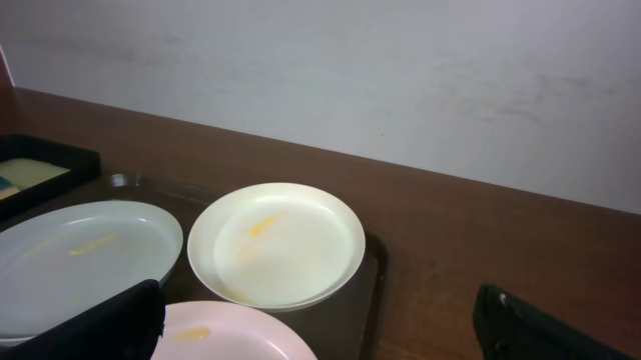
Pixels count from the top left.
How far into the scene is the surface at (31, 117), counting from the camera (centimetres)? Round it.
Its depth is about 68 centimetres.

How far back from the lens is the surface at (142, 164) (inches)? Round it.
It's roughly 21 inches from the lens.

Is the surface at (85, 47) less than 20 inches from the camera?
no

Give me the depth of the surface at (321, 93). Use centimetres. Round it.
Close to 62 centimetres.

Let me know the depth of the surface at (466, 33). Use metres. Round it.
Maybe 0.50 metres.

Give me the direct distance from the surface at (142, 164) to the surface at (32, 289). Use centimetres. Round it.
That's roughly 27 centimetres.

